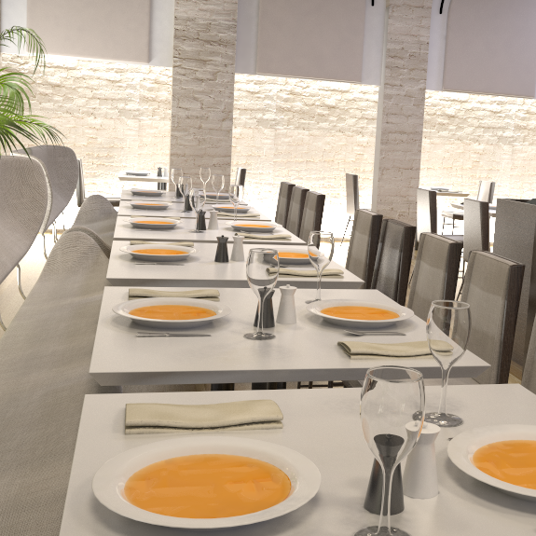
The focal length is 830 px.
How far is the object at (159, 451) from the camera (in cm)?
119.2
